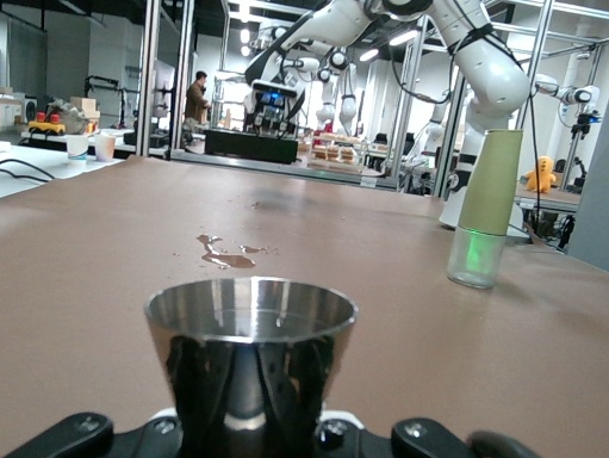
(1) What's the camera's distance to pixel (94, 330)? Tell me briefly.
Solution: From the viewpoint of this photo, pixel (94, 330) is 39.2 cm away.
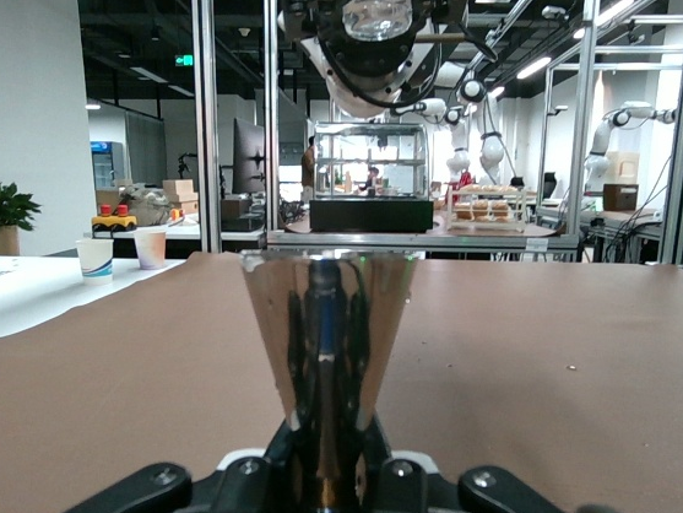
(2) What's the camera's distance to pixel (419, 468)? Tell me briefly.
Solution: From the viewpoint of this photo, pixel (419, 468) is 11.7 cm away.
